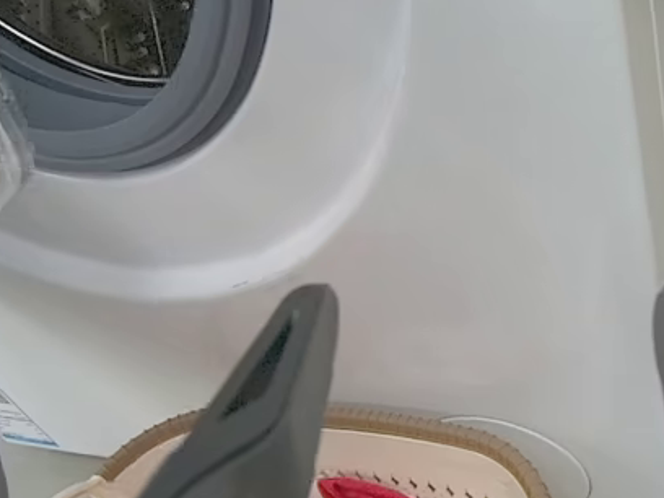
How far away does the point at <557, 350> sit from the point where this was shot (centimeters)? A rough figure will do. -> I'd estimate 40 cm.
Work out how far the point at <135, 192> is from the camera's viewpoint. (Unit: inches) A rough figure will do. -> Around 19 in.
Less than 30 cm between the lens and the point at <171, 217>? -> No
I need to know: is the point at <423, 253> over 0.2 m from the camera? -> Yes
